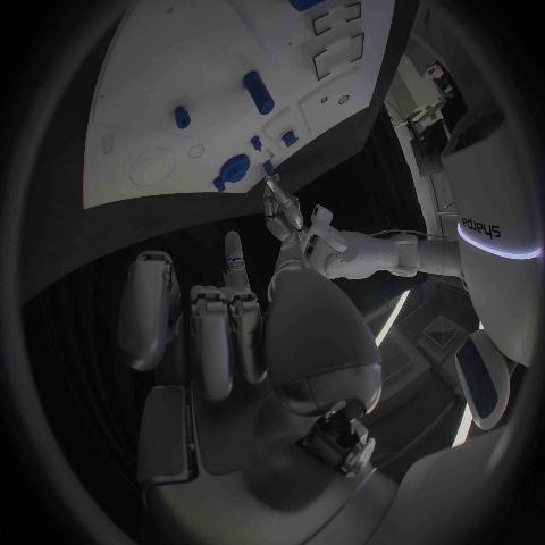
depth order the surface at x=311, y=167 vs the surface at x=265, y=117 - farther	surface at x=311, y=167
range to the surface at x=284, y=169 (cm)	43
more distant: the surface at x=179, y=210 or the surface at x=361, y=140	surface at x=361, y=140
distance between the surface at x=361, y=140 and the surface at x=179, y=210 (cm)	66
